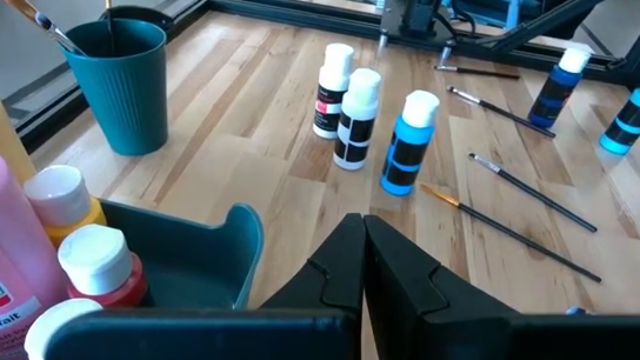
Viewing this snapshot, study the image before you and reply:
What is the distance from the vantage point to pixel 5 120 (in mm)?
195

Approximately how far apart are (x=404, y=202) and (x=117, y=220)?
240mm

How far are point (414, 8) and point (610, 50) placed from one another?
3.38 meters

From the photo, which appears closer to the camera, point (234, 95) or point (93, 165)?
point (93, 165)

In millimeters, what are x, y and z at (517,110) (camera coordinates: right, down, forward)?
(274, -97, 518)

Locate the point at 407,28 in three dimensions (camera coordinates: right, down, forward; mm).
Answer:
(150, -258, 639)

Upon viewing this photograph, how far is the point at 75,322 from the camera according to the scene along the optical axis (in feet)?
0.12

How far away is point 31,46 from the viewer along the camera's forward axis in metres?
2.24

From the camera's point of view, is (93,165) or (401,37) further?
(401,37)

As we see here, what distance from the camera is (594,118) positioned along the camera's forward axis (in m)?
0.53

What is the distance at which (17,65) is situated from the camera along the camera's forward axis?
2.07 metres

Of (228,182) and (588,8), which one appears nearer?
(228,182)

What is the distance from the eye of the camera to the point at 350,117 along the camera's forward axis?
34.9cm

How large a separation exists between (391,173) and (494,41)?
0.42 m

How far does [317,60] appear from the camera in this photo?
567 mm

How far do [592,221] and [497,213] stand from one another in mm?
99

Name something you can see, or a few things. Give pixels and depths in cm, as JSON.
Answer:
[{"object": "teal brush cup", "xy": [124, 81], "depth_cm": 31.0}]

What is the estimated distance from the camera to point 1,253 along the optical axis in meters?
0.15
